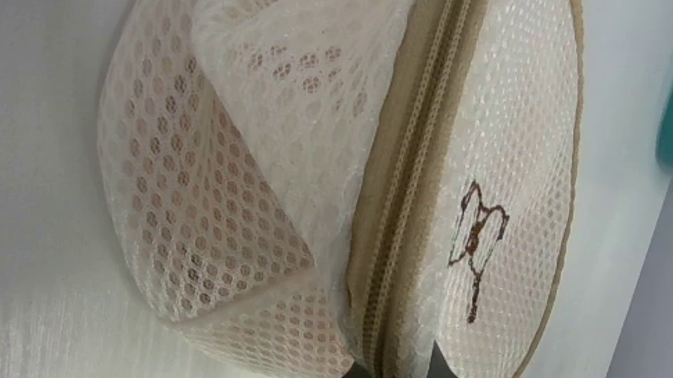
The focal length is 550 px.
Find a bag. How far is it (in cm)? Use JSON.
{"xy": [338, 117], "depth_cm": 9.2}
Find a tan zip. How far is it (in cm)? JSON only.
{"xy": [438, 68], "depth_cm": 8.6}
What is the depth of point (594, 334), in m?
0.604
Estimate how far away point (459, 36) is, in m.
0.086
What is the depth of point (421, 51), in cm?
8.6
